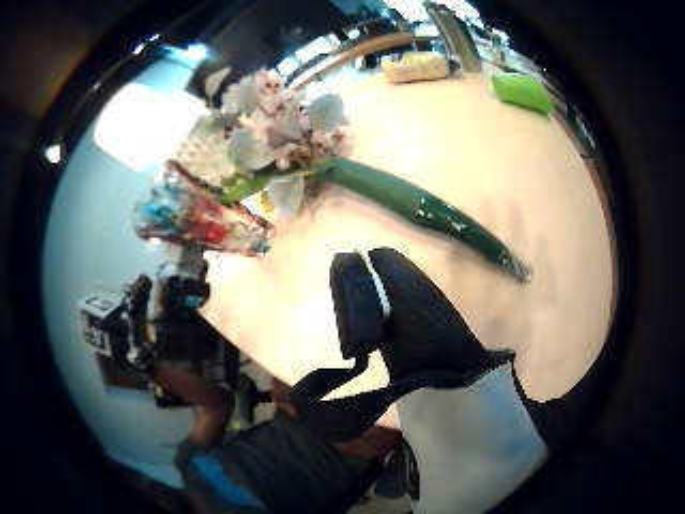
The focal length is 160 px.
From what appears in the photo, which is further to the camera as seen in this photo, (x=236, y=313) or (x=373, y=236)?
(x=236, y=313)

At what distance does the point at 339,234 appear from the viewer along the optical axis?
0.710 ft

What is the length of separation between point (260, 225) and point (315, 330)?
0.208 m

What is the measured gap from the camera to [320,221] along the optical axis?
242 millimetres

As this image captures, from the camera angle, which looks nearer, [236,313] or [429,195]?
[429,195]

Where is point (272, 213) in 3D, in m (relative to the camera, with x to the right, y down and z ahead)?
(-0.123, -0.117, 0.327)

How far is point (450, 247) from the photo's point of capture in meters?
0.137

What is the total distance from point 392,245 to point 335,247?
3.00 inches

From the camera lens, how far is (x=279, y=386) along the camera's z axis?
0.433m

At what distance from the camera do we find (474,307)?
11.5cm

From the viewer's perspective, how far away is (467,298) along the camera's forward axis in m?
0.120

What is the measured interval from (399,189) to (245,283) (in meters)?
0.343

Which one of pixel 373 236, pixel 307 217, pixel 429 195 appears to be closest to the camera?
pixel 429 195

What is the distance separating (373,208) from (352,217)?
0.099ft

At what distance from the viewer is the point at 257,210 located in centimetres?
35.0

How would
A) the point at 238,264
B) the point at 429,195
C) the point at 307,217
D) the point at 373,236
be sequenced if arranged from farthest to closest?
the point at 238,264 → the point at 307,217 → the point at 373,236 → the point at 429,195

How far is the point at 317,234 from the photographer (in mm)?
239

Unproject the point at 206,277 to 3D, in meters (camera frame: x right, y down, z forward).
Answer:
(-0.463, 0.033, 0.523)

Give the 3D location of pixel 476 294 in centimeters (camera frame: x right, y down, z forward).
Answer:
(13.0, 2.3, 11.6)

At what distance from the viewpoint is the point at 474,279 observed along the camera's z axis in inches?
4.70

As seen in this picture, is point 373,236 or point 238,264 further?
point 238,264

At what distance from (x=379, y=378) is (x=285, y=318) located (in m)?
0.160

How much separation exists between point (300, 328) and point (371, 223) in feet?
0.558
